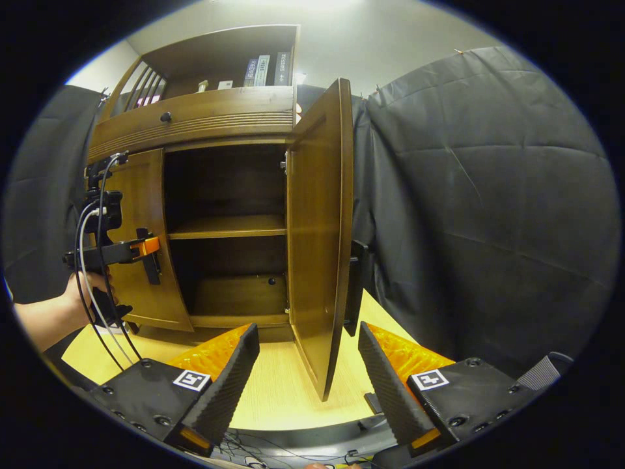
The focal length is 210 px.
**Question:** What's the camera depth reading for the point at [395, 364]?
**Answer:** Approx. 83 mm

**Question:** What's the camera depth reading for the point at [377, 135]?
**Answer:** Approx. 1114 mm

**Question:** What's the camera depth reading for the light table at [276, 391]?
**Answer:** Approx. 352 mm

**Question:** What's the camera depth reading for the point at [373, 197]?
**Answer:** Approx. 1162 mm

**Question:** What's the camera depth reading for the shoe cabinet at [204, 117]?
**Answer:** Approx. 326 mm

**Question:** What's the camera depth reading for the point at [174, 258]?
**Answer:** Approx. 409 mm

**Question:** Could you estimate how far the point at [454, 295] is from the camera?
**Answer:** Approx. 736 mm

